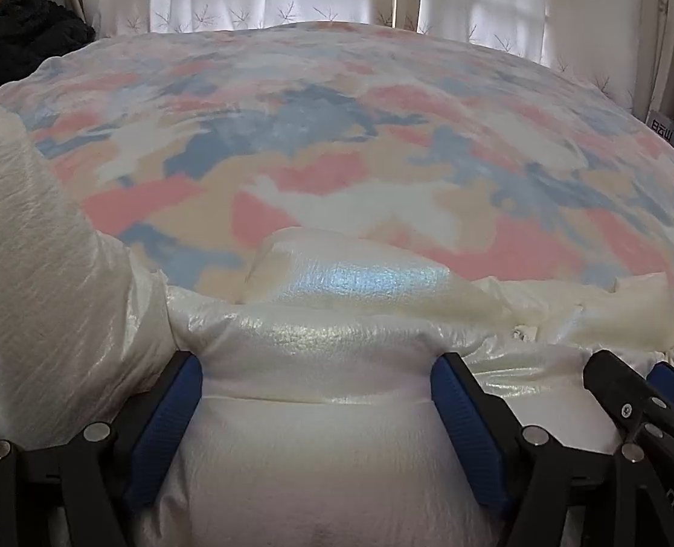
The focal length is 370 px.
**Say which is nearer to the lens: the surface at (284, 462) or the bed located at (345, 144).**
Of the surface at (284, 462) and the bed located at (345, 144), the one in front from the camera's view is the surface at (284, 462).

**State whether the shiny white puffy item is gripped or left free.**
gripped

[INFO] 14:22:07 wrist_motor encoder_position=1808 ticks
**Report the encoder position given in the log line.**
The encoder position is 1808 ticks.

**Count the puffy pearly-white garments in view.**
one

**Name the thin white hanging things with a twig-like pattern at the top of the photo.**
curtains

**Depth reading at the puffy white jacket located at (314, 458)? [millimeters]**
From the viewpoint of this photo, the puffy white jacket located at (314, 458) is 99 mm away.

